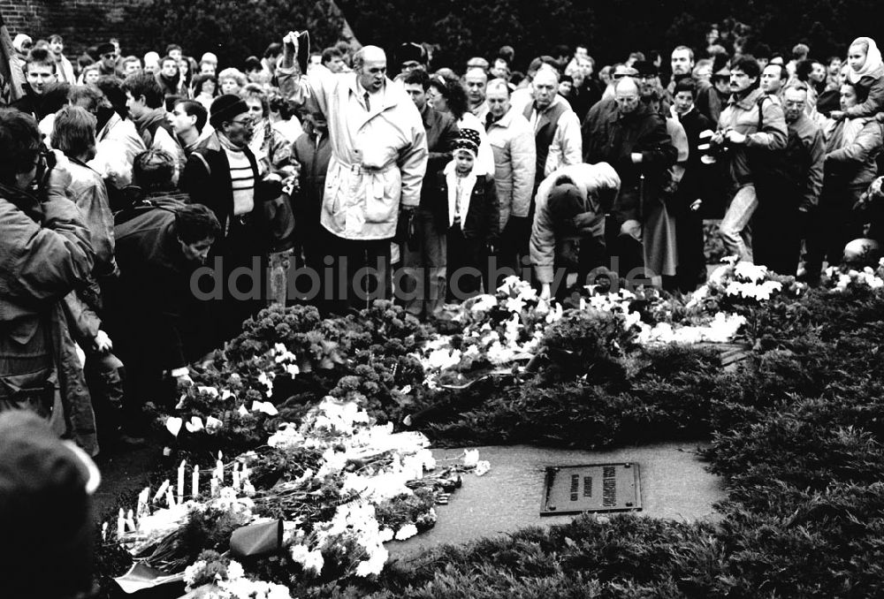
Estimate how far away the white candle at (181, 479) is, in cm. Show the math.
Endpoints: (182, 460), (179, 503)
Actual span ≈ 22.3 cm
Apparent span = √((182 - 179)² + (503 - 460)²) = 43 px
Focal length ≈ 1160 px
Depth = focal length · actual span / apparent span = 1160 · 22.3 / 43 = 601.6 cm
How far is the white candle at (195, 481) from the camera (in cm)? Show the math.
Endpoints: (196, 465), (194, 498)
Actual span ≈ 16.9 cm
Apparent span = √((196 - 194)² + (498 - 465)²) = 33 px
Depth = focal length · actual span / apparent span = 1160 · 16.9 / 33 = 594.1 cm
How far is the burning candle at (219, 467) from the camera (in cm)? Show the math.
Endpoints: (219, 450), (219, 481)
Actual span ≈ 15.9 cm
Apparent span = 481 - 450 = 31 px
Depth = focal length · actual span / apparent span = 1160 · 15.9 / 31 = 595.0 cm
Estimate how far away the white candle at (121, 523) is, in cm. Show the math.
Endpoints: (122, 508), (120, 538)
Actual span ≈ 14.0 cm
Apparent span = √((122 - 120)² + (538 - 508)²) = 30 px
Depth = focal length · actual span / apparent span = 1160 · 14.0 / 30 = 541.3 cm
